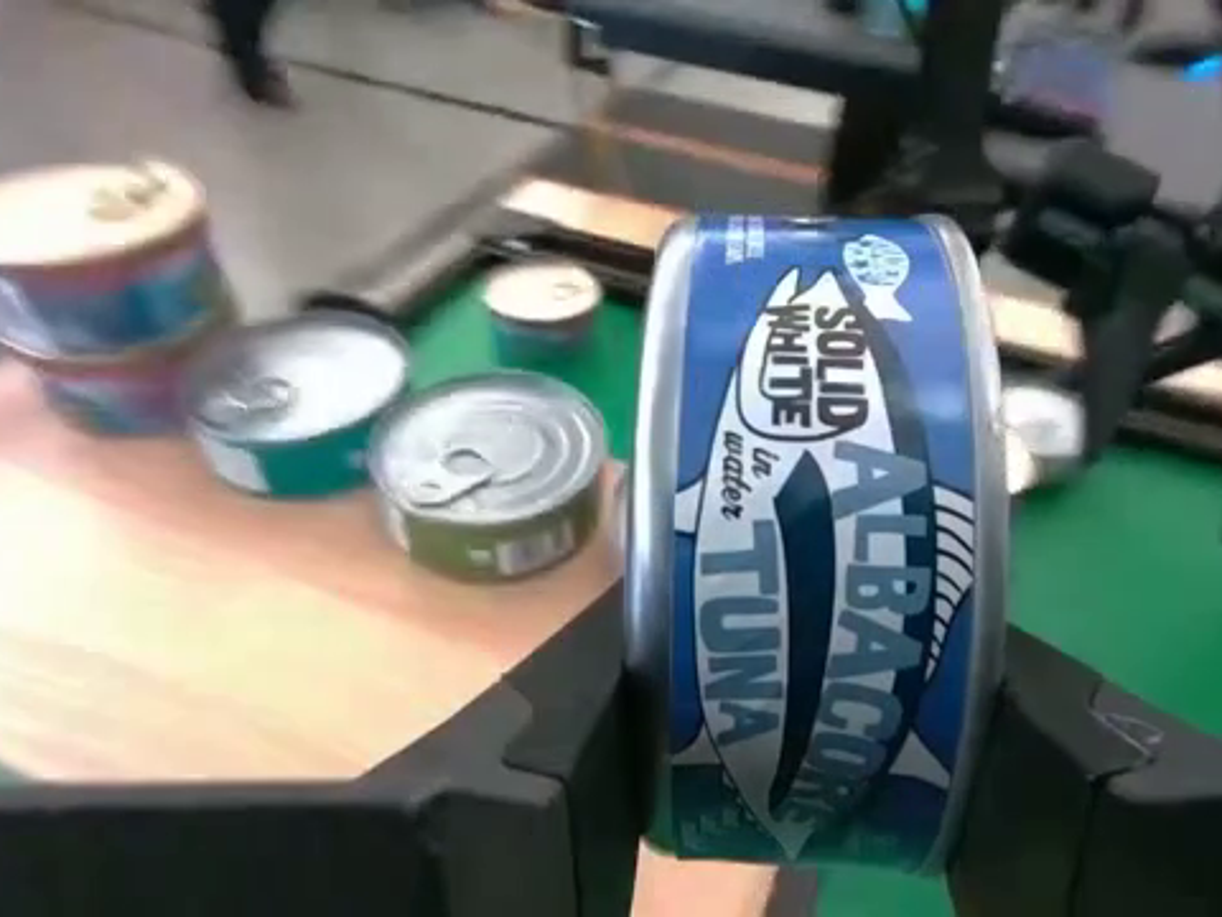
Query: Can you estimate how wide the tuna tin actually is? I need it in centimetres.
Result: ~3 centimeters
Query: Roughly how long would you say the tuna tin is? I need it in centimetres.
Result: ~6 centimeters
